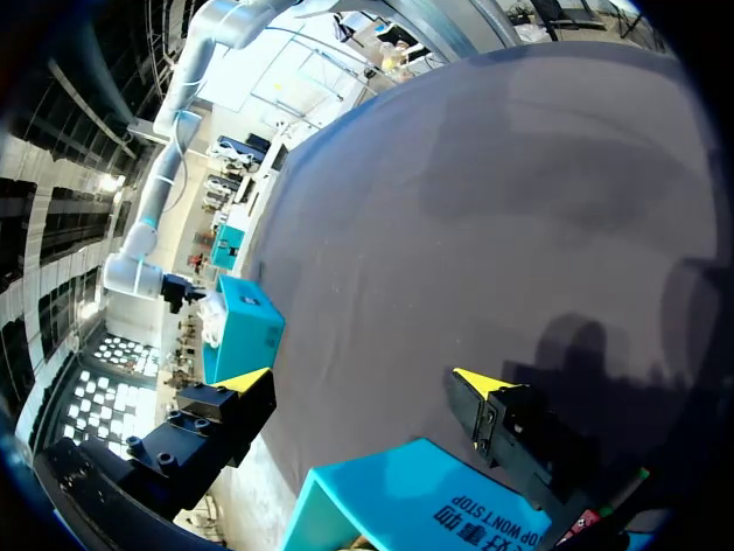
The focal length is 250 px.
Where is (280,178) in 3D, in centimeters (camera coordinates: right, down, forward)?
(-39.2, -44.7, 101.9)

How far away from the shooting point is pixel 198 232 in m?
6.140

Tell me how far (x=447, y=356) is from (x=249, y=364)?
0.458 m

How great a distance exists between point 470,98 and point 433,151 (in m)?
0.127

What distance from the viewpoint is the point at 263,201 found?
4.746 feet

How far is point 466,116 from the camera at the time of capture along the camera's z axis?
305 millimetres

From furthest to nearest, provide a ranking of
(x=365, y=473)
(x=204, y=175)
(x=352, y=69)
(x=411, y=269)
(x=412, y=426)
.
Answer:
(x=204, y=175) > (x=352, y=69) > (x=411, y=269) > (x=412, y=426) > (x=365, y=473)

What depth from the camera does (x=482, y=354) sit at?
0.696 ft

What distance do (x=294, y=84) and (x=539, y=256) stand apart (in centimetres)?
410.4

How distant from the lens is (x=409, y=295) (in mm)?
302

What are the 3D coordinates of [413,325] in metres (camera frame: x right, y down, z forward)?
(0.055, 0.058, 0.285)

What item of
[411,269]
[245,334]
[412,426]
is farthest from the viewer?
[245,334]

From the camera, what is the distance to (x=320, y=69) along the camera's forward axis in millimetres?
2512

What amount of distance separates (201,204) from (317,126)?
535.0 centimetres

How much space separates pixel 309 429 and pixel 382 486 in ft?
0.945

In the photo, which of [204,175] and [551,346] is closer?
[551,346]

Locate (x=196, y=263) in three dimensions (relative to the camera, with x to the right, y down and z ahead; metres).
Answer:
(-5.236, -0.403, 6.294)

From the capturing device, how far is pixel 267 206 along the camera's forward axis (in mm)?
1026

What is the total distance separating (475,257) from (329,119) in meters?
3.165

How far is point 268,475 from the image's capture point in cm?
43.2

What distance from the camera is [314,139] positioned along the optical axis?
0.832 meters

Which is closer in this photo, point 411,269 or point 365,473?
point 365,473

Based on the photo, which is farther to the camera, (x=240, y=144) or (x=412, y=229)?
(x=240, y=144)
